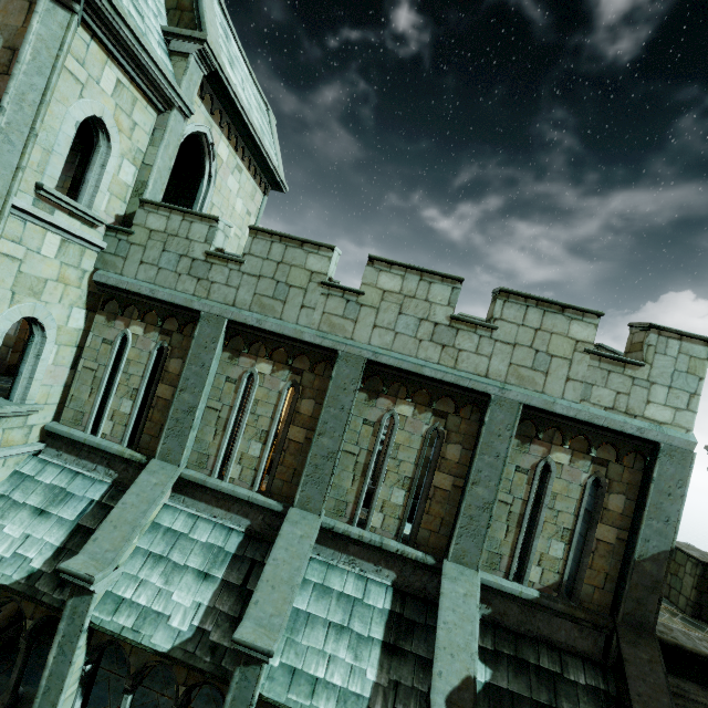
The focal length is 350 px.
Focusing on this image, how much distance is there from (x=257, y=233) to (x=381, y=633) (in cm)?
835

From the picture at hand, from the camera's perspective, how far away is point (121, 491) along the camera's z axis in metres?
7.68

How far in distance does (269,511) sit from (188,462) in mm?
2123

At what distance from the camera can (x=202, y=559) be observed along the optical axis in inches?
275

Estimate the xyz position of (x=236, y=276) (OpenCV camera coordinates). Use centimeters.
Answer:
(-262, -173, 787)

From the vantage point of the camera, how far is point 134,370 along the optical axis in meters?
8.16

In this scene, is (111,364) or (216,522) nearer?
(216,522)

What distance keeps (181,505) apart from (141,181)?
772cm

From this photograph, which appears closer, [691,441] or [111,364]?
[691,441]

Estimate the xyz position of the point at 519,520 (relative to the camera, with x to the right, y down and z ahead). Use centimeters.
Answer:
(328, 331, 703)

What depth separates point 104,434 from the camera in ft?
26.5

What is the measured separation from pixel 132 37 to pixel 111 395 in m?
7.49

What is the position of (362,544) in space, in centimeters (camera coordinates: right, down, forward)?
(17, 387, 718)

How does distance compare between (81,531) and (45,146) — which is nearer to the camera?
(45,146)

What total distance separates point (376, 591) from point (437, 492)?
87.3 inches

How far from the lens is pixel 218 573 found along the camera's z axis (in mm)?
6836

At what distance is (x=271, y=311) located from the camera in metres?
7.71

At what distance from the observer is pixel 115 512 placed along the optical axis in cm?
683

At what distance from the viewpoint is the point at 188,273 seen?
800 centimetres

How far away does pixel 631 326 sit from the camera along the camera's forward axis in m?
7.46

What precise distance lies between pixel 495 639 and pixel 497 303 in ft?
20.9
